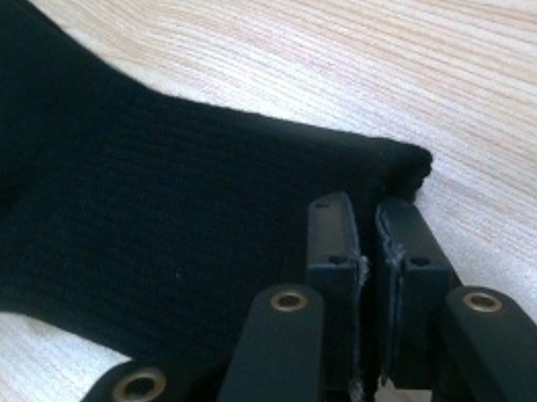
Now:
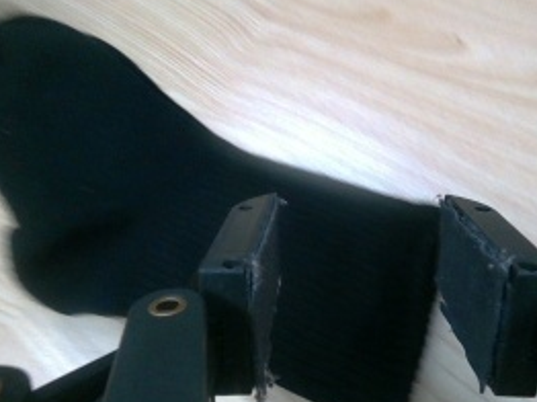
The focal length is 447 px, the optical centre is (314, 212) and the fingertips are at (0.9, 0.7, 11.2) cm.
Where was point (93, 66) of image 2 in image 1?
out of view
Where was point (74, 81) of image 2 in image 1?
out of view
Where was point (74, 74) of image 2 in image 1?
out of view
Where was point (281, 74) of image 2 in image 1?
[205, 1]
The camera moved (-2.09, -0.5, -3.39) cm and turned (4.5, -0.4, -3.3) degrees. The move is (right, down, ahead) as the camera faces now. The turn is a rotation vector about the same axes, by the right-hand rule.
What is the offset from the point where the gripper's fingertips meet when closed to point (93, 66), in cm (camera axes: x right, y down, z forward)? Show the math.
Same point in image 1: out of view, so can't triangulate
Depth ≈ 22.3 cm
Right of the camera = (x − centre x) × depth ÷ focal length = (93 − 314) × 22.3 ÷ 447 = -11.0 cm
Down from the camera = (y − centre y) × depth ÷ focal length = (66 − 212) × 22.3 ÷ 447 = -7.3 cm
From the fingertips = (right, down, depth) − fingertips = (-11.0, -7.3, 22.3) − (0.9, 0.7, 11.2) = (-11.9, -8.0, 11.1) cm
Would the fingertips close on that exact spot? no
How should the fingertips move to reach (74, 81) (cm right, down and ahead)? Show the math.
Same point in image 1: out of view, so can't triangulate
Depth ≈ 21.7 cm
Right of the camera ≈ -11.8 cm
Down from the camera ≈ -6.5 cm
From the fingertips = (right, down, depth) − fingertips = (-11.8, -6.5, 21.7) − (0.9, 0.7, 11.2) = (-12.7, -7.2, 10.5) cm
Would the fingertips close on that exact spot? no
